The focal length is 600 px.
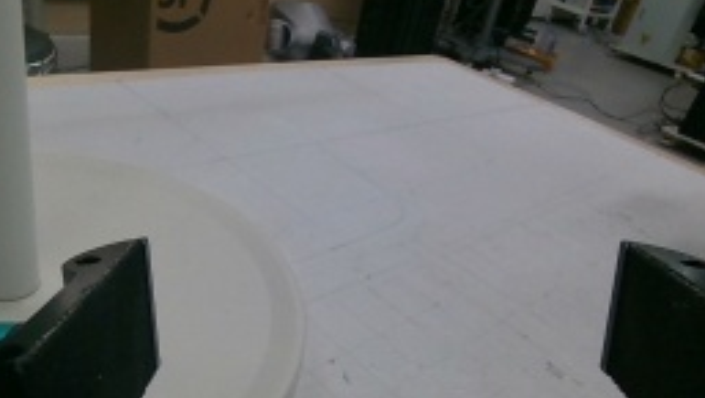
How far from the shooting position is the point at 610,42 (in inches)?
173.09

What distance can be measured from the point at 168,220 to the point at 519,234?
20.9 cm

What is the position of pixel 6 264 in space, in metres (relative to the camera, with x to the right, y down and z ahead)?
(-0.115, 0.022, 0.190)

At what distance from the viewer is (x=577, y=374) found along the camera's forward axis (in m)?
0.254

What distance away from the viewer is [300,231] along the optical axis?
0.306 m

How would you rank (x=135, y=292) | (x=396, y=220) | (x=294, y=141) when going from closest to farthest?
(x=135, y=292) → (x=396, y=220) → (x=294, y=141)

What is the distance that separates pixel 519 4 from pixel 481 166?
11.551ft

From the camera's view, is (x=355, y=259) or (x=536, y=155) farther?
(x=536, y=155)

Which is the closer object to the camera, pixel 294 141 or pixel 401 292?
pixel 401 292

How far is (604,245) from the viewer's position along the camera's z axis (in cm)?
37.8

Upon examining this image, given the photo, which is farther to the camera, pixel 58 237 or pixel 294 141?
pixel 294 141

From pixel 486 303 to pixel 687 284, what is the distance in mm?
205

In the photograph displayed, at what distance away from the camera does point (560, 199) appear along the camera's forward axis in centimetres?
43.0

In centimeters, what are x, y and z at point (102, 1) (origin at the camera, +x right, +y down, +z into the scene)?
(-75.2, -59.2, 179.1)

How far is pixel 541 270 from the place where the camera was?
0.330 metres

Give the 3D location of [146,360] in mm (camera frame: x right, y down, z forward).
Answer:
(-34, 27, 95)

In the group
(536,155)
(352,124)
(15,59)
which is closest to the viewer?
(15,59)

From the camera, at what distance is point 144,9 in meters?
1.699

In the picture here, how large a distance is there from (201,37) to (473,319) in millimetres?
1782

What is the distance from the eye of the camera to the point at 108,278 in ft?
0.269

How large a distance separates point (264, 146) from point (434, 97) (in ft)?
0.830

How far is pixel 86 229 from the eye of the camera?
0.795 feet

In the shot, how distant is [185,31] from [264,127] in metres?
1.536
